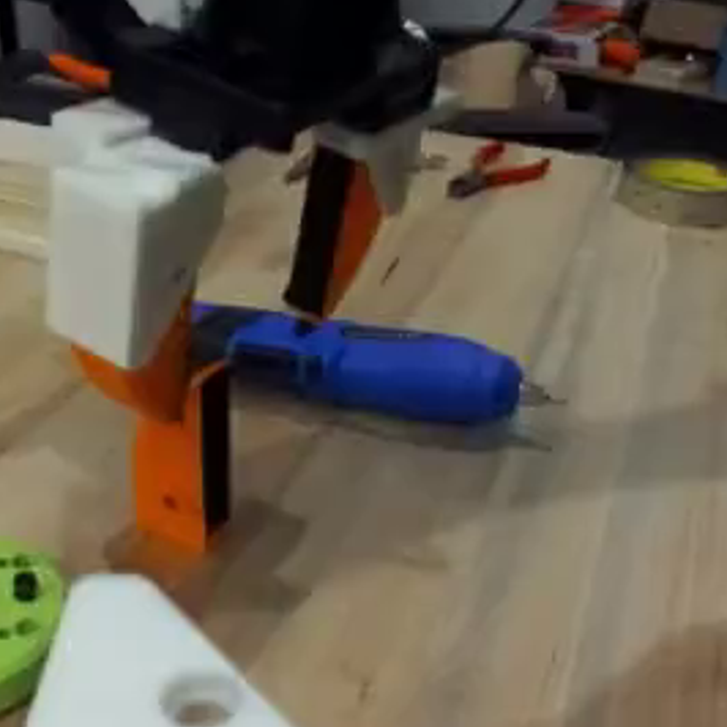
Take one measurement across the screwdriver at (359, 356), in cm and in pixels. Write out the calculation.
True size ≈ 4.3 cm
Edge pixels: (353, 407), (364, 326)
Size in pixels = √((364 - 353)² + (407 - 326)²) = 82 px
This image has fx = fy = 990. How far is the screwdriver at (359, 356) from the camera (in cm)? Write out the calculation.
Distance = focal length · true size / size in pixels = 990 · 4.3 / 82 = 51.9 cm
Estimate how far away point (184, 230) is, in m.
0.304
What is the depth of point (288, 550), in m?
0.436
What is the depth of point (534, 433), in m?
0.526
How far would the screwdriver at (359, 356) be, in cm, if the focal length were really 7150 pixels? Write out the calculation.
Distance = focal length · true size / size in pixels = 7150 · 4.3 / 82 = 374.9 cm
